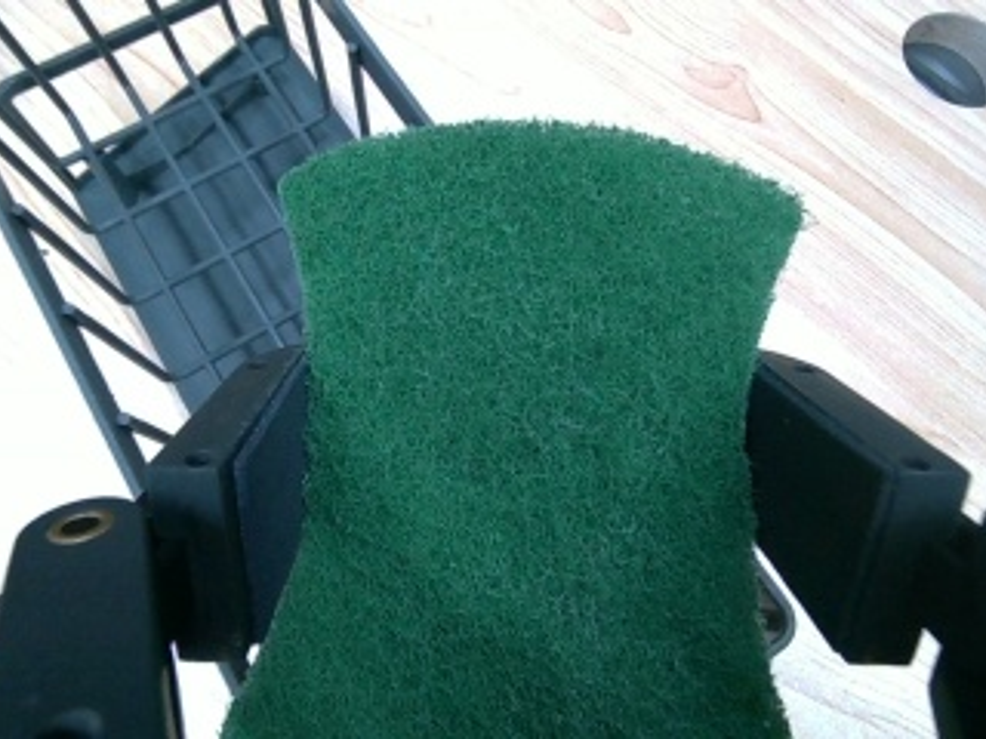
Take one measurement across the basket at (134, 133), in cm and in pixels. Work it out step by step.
Physical size ≈ 8.9 cm
Opposite edges: (11, 248), (382, 58)
Size in the image = √((382 − 11)² + (248 − 58)²) = 417 px
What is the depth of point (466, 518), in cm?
7.7
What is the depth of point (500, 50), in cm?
27.7
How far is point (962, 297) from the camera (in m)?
0.255
